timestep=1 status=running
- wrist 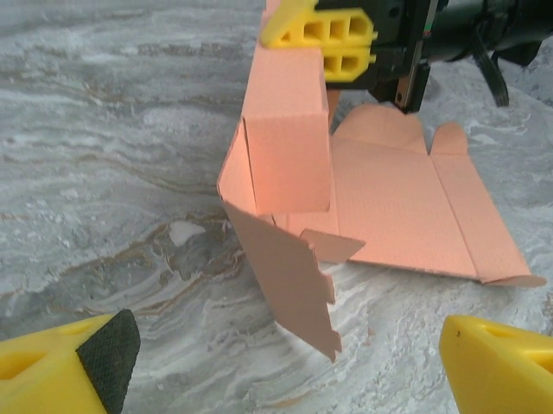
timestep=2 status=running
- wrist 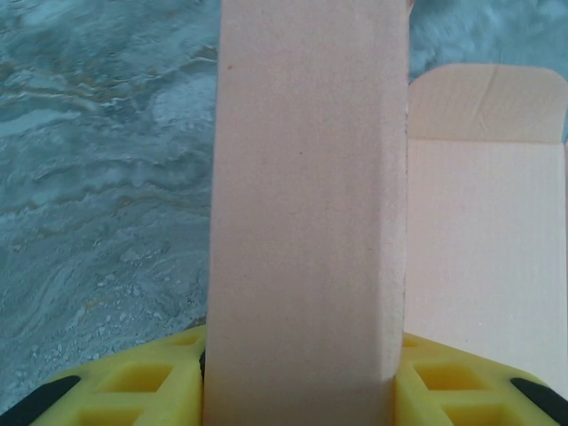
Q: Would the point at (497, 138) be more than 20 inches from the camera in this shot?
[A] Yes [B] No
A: B
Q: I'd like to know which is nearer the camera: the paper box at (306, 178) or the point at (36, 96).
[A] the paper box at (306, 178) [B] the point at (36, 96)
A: A
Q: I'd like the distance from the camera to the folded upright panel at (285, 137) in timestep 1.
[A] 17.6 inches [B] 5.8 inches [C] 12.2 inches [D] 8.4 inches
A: B
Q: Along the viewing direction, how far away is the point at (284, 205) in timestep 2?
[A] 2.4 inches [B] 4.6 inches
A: A
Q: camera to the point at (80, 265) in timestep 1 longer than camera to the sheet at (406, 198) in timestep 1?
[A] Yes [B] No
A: B
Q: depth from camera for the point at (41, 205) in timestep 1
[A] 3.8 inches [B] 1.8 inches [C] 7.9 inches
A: C
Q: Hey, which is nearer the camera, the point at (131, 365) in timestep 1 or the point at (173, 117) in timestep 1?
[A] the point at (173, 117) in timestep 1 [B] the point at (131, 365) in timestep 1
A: B
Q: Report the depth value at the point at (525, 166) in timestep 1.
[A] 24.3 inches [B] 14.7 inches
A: B
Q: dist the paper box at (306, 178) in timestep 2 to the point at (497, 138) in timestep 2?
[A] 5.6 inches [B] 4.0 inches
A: A
